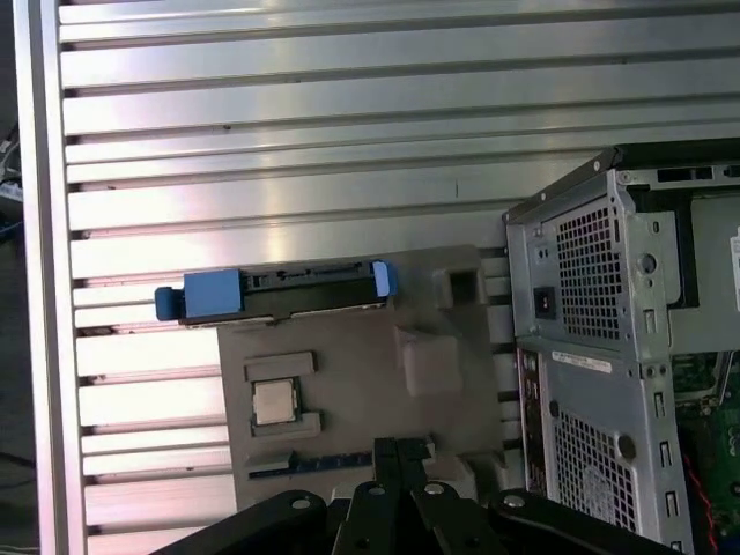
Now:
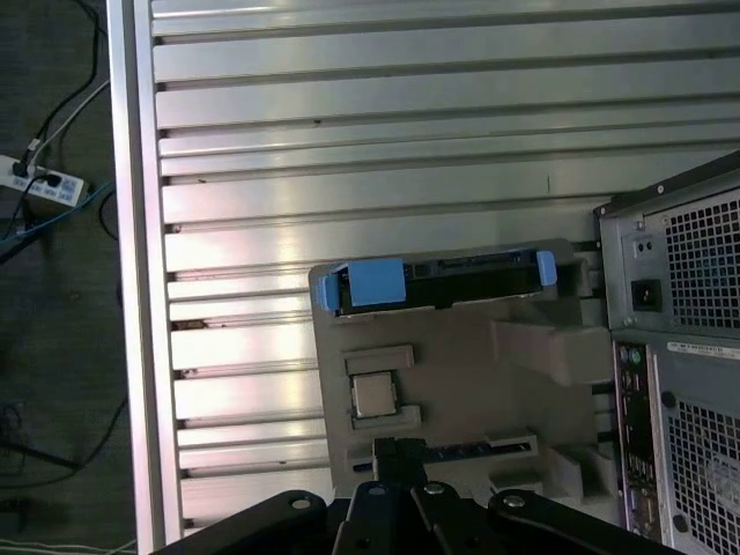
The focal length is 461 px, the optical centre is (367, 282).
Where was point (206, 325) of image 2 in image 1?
[114, 331]
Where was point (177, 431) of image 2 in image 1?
[82, 438]
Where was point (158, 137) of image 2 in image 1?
[65, 143]
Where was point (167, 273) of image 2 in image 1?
[73, 280]
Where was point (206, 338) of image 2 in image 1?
[113, 344]
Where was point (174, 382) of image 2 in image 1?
[79, 388]
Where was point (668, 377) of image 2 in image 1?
[554, 386]
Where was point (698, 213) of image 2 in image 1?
[577, 220]
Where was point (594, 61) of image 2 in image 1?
[506, 67]
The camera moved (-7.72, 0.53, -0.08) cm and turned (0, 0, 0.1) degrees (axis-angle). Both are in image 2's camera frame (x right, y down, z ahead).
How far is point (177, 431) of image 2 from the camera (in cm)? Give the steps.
Match in image 1: (82, 438)
Lens distortion: small
Without the rotation = (82, 438) rotated by (0, 0, -0.1) degrees = (82, 438)
Parallax in x = 82 - 177 = -95 px
Pixels from centre = 82 - 367 = -285 px
Depth = (focal length * move right - pixels from centre * move ahead) / parallax = (461 * (-7.72) - (-285) * (-0.08)) / (-95) = (-3558.92 - 22.8) / (-95) = -3581.72 / (-95) = 37.7 cm
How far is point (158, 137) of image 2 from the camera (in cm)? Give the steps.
Match in image 1: (65, 143)
Lens distortion: small
Without the rotation = (65, 143) rotated by (0, 0, -0.1) degrees = (65, 144)
Parallax in x = 65 - 158 = -93 px
Pixels from centre = 65 - 367 = -302 px
Depth = (focal length * move right - pixels from centre * move ahead) / parallax = (461 * (-7.72) - (-302) * (-0.08)) / (-93) = (-3558.92 - 24.16) / (-93) = -3583.08 / (-93) = 38.5 cm
